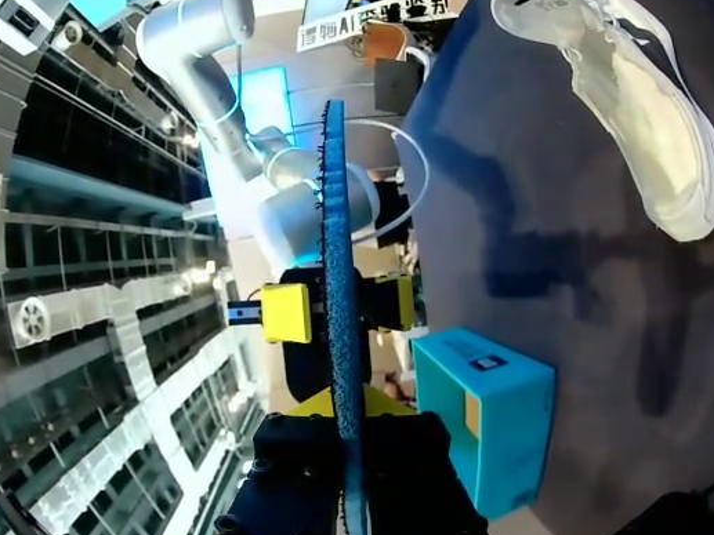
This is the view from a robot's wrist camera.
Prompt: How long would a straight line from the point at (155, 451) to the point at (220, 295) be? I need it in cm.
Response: 389.2 cm

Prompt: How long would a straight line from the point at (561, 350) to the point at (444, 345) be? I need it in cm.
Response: 28.9 cm

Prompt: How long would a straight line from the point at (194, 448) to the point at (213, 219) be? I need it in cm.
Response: 501.6 cm

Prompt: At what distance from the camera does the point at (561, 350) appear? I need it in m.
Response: 0.337 m

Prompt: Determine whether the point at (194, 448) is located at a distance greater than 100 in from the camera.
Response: yep

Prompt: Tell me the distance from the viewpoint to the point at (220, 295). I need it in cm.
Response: 628.1 cm

